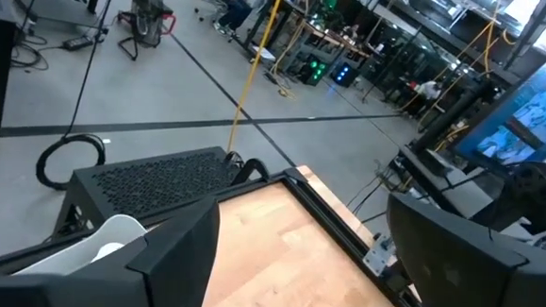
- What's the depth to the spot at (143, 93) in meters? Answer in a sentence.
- It's 2.33 m away.
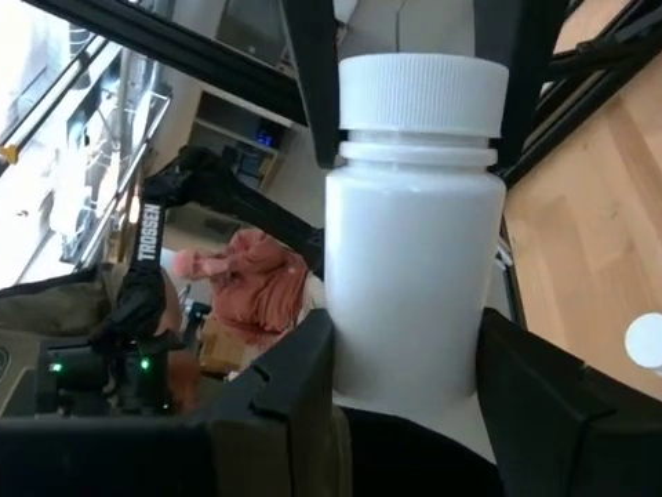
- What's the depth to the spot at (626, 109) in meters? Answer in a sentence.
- It's 0.44 m away.
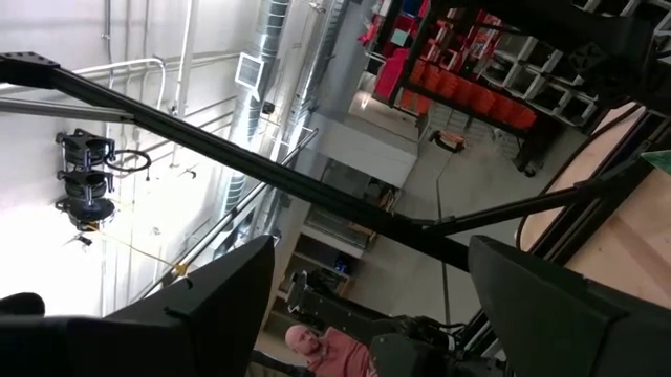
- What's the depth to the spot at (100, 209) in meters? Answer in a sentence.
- It's 2.55 m away.
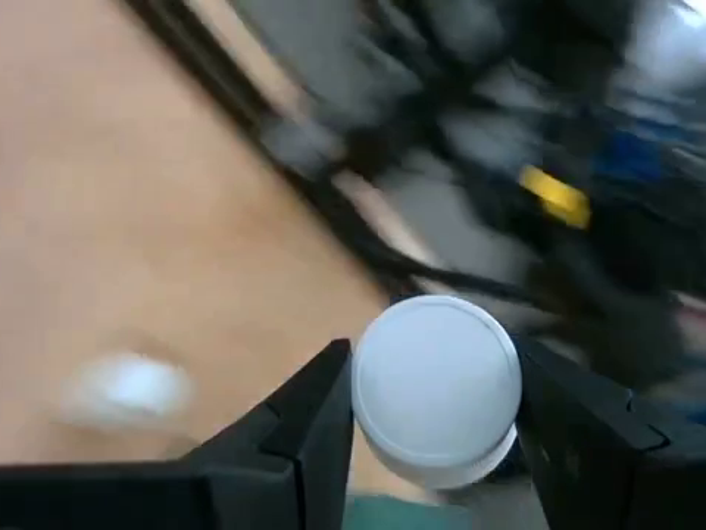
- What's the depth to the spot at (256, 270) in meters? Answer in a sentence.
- It's 0.53 m away.
